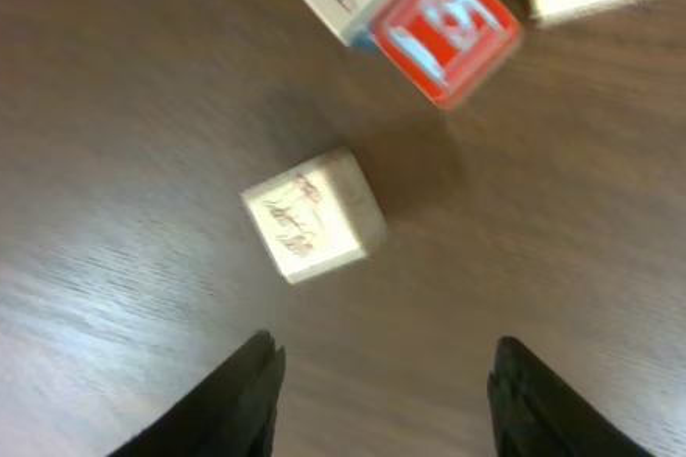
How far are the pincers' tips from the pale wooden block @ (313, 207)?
66 mm.
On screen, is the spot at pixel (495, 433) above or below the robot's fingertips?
Below.
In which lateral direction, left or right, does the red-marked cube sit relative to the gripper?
Right.
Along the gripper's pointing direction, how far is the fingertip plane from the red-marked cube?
65 mm.
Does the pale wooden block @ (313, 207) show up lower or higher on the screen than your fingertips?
Higher.
